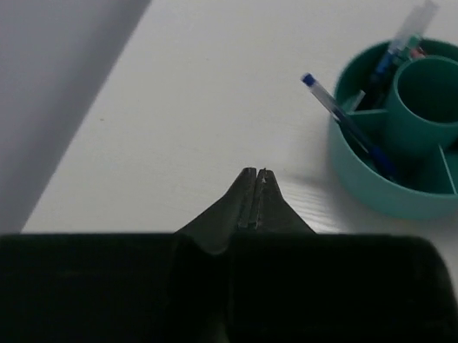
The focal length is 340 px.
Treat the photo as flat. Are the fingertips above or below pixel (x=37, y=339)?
Above
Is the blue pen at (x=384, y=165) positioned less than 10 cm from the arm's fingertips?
No
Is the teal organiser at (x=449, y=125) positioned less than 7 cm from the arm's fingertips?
No
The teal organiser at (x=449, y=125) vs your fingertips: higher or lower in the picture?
Higher
